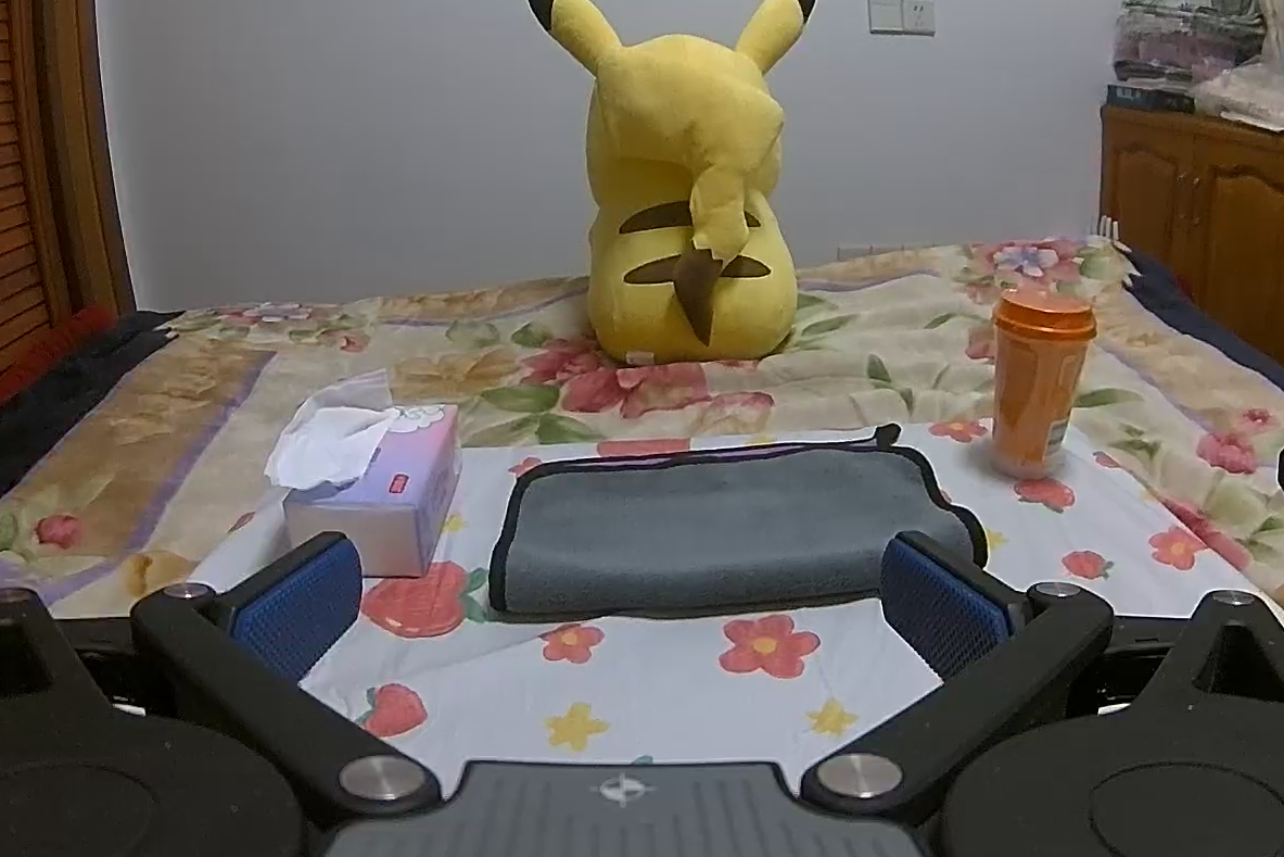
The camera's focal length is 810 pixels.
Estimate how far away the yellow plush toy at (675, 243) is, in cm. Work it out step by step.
Real size: about 35.7 cm
Endpoints: (672, 34), (677, 360)
Apparent size = sqrt((677 - 672)^2 + (360 - 34)^2) = 326 px
Depth = focal length * real size / apparent size = 810 * 35.7 / 326 = 88.7 cm
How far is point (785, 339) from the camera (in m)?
0.955
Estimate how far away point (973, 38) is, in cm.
175.3
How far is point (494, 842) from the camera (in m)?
0.052
